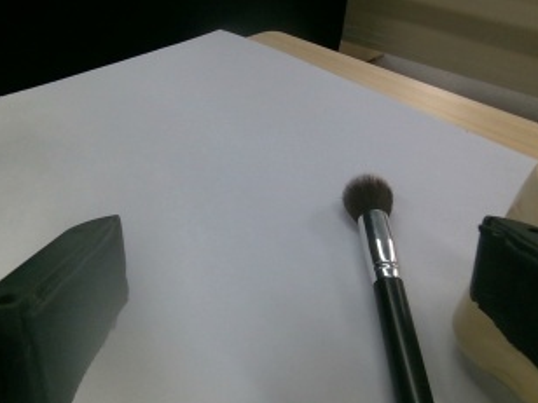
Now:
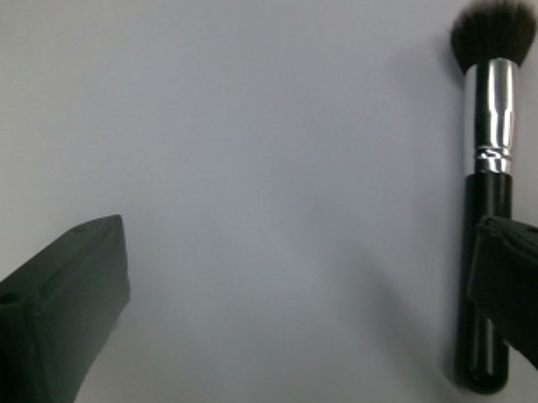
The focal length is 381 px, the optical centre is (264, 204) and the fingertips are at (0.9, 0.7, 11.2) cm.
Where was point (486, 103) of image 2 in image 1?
[374, 236]
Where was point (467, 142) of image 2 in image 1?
[368, 261]
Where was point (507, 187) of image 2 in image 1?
[401, 287]
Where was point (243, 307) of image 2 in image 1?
out of view
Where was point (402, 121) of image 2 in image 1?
[321, 255]
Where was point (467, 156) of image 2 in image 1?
[370, 270]
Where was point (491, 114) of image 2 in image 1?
[379, 241]
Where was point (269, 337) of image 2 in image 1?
out of view
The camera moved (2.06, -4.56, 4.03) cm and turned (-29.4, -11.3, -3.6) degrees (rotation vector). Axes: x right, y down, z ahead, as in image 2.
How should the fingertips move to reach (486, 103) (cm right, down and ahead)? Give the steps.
In image 1: (374, 236)
Lens distortion: small
Corrected for the turn = (374, 236) rotated by (29.4, 11.3, 3.6) degrees = (483, 34)
Disparity in y = 34 − 103 = -69 px
Pixels from centre = 34 − 204 = -170 px
Depth = (focal length × move down − pixels from centre × move ahead) ÷ disparity = (381 × (-4.56) − (-170) × 4.03) ÷ (-69) = (-1737.36 − (-685.1)) ÷ (-69) = -1052.26 ÷ (-69) = 15.3 cm
Right of the camera = (x − centre x) × depth ÷ focal length = (486 − 264) × 15.3 ÷ 381 = 8.9 cm
Down from the camera = (y − centre y) × depth ÷ focal length = (103 − 204) × 15.3 ÷ 381 = -4.1 cm
From the fingertips = (right, down, depth) − fingertips = (8.9, -4.1, 15.3) − (0.9, 0.7, 11.2) = (8.0, -4.8, 4.1) cm
Would the fingertips close on that exact spot? no
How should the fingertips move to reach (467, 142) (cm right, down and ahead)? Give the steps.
In image 1: (368, 261)
Lens distortion: small
Corrected for the turn = (368, 261) rotated by (29.4, 11.3, 3.6) degrees = (467, 65)
Disparity in y = 65 − 142 = -77 px
Pixels from centre = 65 − 204 = -139 px
Depth = (focal length × move down − pixels from centre × move ahead) ÷ disparity = (381 × (-4.56) − (-139) × 4.03) ÷ (-77) = (-1737.36 − (-560.17)) ÷ (-77) = -1177.19 ÷ (-77) = 15.3 cm
Right of the camera = (x − centre x) × depth ÷ focal length = (467 − 264) × 15.3 ÷ 381 = 8.2 cm
Down from the camera = (y − centre y) × depth ÷ focal length = (142 − 204) × 15.3 ÷ 381 = -2.5 cm
From the fingertips = (right, down, depth) − fingertips = (8.2, -2.5, 15.3) − (0.9, 0.7, 11.2) = (7.3, -3.2, 4.1) cm
Would the fingertips close on that exact spot? no
